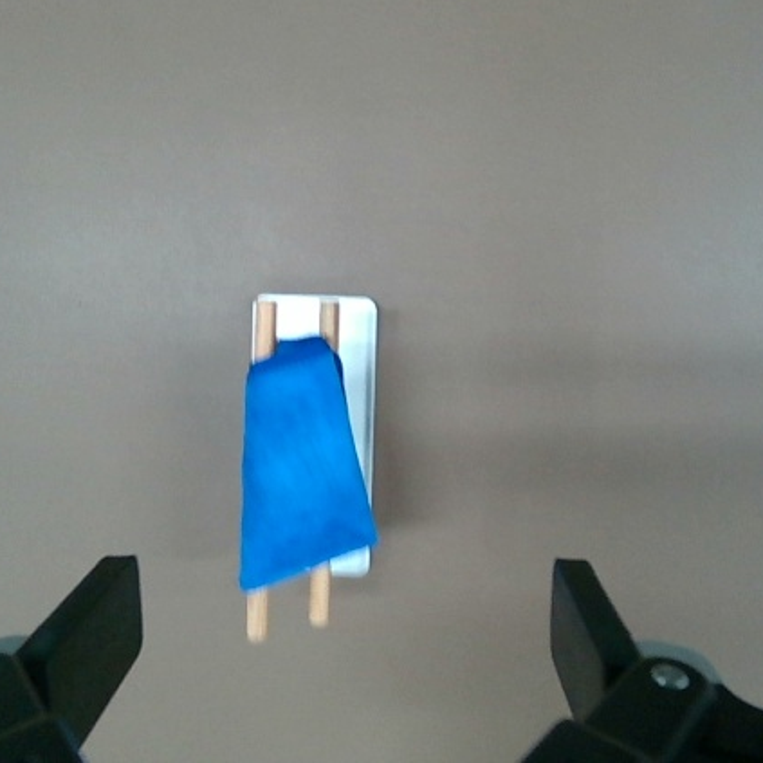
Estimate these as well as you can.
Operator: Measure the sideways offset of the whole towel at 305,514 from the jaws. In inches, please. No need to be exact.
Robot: Roughly 2 in left.
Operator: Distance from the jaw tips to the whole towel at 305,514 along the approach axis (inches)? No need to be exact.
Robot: Still 12 in.
